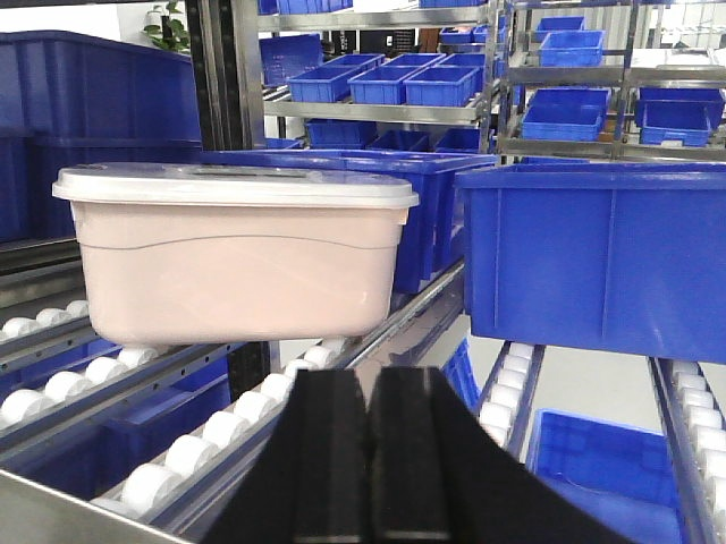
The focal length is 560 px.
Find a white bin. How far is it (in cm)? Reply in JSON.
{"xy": [231, 266], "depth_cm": 48.5}
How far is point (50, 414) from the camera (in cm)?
40.2
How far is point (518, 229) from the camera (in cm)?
53.2
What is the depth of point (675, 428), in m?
0.454
